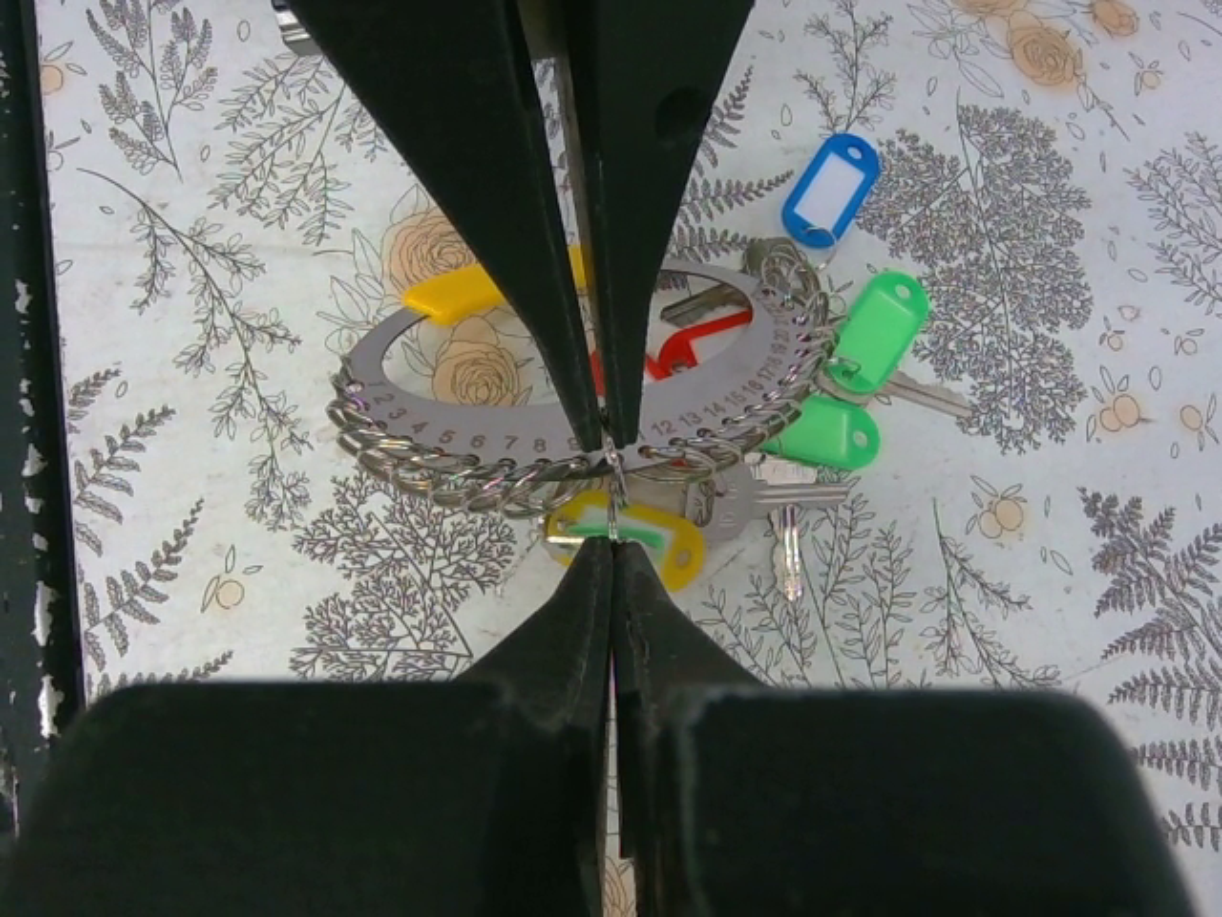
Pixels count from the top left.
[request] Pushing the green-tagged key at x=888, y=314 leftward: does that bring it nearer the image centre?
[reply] yes
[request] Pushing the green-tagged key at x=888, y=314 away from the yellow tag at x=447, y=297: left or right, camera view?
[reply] right
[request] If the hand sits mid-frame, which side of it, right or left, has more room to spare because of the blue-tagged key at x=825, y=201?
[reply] left
